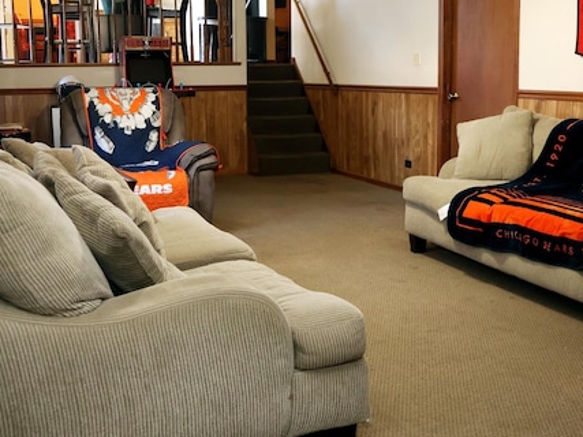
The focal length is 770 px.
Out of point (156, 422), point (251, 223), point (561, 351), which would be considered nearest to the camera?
point (156, 422)

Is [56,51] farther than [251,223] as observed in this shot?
Yes

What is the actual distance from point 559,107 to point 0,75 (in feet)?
16.8

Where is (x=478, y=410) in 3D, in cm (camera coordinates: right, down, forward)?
(64, 66, 261)

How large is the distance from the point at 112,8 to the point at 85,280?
6.33 meters

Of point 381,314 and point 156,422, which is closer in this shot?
point 156,422

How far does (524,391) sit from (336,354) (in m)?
0.94

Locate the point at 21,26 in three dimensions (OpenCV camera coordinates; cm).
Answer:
(-351, -250, 1013)

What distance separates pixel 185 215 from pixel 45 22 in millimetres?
4750

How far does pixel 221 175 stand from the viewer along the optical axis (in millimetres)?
8242

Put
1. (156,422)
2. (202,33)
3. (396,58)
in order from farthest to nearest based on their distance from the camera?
(202,33) > (396,58) > (156,422)

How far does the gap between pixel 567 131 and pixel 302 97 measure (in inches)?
198

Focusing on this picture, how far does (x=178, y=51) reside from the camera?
8.49 m

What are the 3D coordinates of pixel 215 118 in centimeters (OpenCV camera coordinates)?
(-82, -108, 826)

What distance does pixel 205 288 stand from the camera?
208 cm

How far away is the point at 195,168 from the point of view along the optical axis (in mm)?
5204

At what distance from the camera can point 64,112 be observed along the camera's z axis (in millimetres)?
5649

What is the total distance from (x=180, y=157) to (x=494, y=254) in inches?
92.7

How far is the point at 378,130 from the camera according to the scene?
7484 millimetres

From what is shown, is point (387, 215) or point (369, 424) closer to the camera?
point (369, 424)

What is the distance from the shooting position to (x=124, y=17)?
7764mm

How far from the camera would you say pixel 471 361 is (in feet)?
9.96

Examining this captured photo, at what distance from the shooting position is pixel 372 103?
24.8ft
